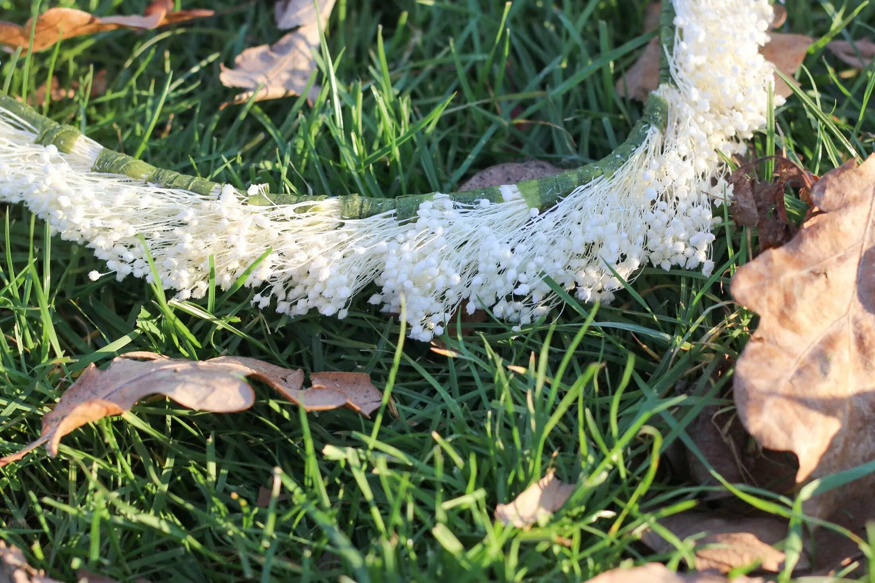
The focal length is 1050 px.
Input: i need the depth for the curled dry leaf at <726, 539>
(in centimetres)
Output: 30.9
